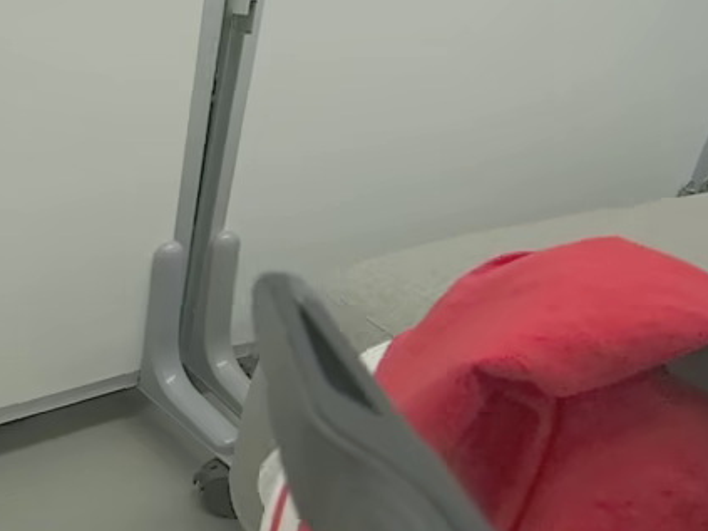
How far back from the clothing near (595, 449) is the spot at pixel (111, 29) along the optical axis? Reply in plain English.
50.6 centimeters behind.
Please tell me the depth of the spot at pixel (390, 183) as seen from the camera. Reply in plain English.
Close to 111.3 centimeters.
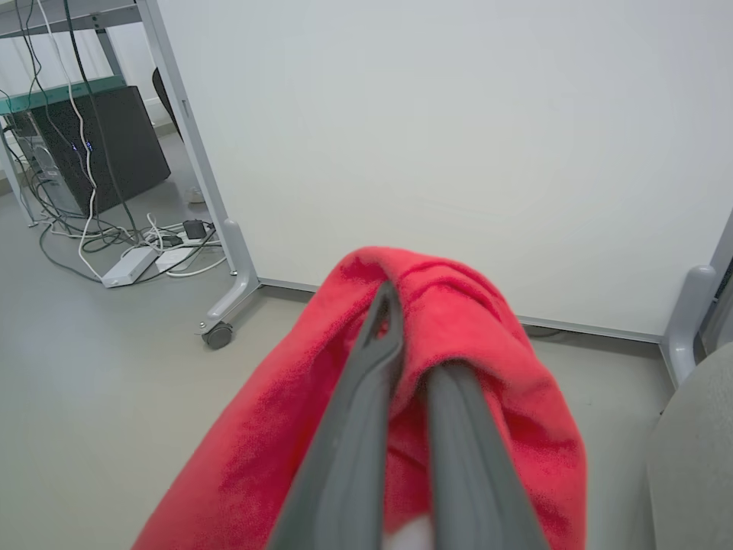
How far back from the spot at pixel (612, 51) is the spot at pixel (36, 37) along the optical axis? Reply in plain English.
91.8 centimeters behind.
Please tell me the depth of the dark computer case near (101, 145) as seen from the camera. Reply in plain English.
Close to 168.3 centimeters.
